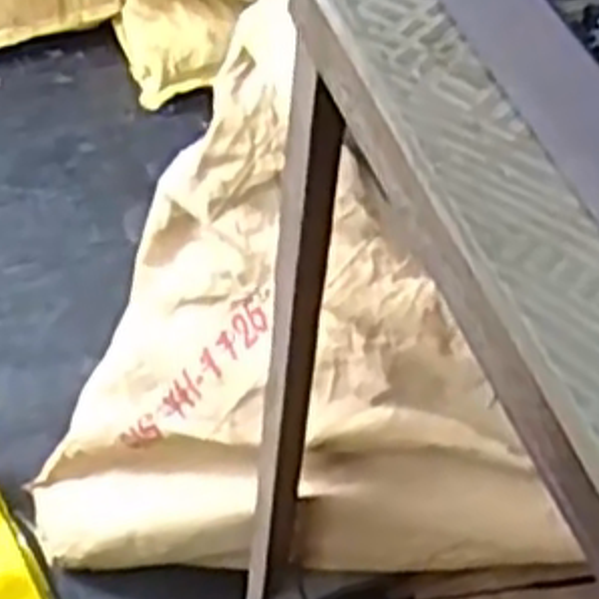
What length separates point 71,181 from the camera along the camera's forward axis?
1633mm

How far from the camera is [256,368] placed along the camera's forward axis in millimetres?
971

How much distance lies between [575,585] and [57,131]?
3.113 feet

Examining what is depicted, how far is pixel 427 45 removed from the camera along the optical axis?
51.1 centimetres

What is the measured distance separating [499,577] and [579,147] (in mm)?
690

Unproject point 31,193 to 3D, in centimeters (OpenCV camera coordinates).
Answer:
(-36.4, -14.4, 161.9)

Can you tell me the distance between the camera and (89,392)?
118.7cm

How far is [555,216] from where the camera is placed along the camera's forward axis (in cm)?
44.5

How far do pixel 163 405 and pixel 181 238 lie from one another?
156 millimetres

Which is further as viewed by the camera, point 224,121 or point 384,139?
point 224,121

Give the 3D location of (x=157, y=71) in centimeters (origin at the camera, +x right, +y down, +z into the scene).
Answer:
(-20.5, -33.1, 171.8)

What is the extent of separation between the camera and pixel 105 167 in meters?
1.642

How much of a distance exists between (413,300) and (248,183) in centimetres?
14.0

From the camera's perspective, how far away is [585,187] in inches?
17.86

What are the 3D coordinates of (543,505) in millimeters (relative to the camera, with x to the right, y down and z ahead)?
(181, 151, 916)

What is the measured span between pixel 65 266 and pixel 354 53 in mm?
1061

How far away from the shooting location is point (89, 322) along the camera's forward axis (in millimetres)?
1446

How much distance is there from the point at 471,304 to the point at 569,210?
0.182 feet

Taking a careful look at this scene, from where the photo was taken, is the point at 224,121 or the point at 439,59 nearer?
the point at 439,59

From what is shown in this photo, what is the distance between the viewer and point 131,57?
5.774ft
